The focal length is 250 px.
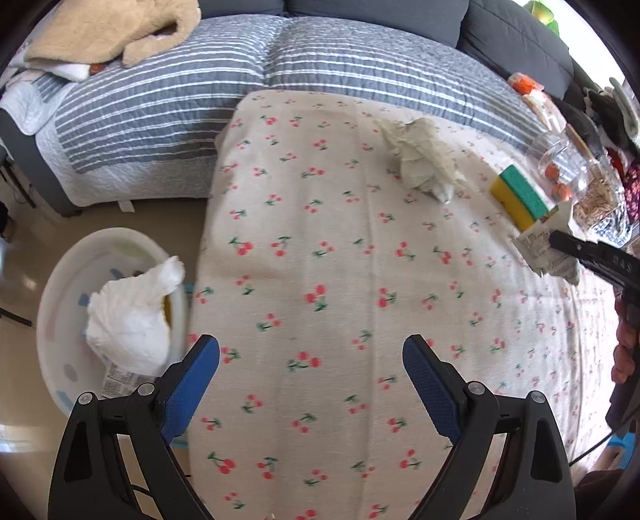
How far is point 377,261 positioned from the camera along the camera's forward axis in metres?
0.175

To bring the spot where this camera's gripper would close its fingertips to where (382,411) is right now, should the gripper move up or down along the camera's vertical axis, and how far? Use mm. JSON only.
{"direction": "down", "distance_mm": 55}

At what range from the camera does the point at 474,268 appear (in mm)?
184

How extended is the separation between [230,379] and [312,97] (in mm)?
312

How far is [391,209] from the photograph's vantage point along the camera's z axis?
19.6cm

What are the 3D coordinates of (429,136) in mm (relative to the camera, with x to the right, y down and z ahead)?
(101, -117, 175)

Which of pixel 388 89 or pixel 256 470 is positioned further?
pixel 388 89

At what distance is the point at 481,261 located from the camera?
188 mm

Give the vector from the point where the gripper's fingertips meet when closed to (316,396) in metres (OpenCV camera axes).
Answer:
(0.002, 0.042, 0.005)

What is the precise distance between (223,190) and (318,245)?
3.90 inches

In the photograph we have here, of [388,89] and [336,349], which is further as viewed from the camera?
[388,89]

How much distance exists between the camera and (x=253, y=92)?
0.254 metres

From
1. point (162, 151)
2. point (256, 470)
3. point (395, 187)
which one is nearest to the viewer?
point (256, 470)

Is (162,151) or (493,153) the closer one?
(493,153)

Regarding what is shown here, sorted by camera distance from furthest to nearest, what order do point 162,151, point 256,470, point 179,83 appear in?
1. point 162,151
2. point 179,83
3. point 256,470

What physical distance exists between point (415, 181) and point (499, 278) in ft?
0.399

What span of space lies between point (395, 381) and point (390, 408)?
19 mm

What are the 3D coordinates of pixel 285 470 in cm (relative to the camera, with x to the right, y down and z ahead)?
(-1.7, 12.4, 11.4)

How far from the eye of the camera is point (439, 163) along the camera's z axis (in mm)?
174

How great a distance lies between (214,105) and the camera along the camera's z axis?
0.906ft

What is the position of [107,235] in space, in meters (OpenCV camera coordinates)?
(-0.197, -0.033, 0.171)

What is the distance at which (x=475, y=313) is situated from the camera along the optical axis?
0.166 metres

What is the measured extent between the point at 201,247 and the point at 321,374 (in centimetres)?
12.9

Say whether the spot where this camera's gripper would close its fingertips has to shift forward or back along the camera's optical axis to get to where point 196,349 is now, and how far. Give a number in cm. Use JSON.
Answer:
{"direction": "back", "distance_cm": 4.2}

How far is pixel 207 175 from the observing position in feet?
1.329

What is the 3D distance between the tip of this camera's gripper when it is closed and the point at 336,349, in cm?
2.7

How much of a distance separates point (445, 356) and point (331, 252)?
11.4 centimetres
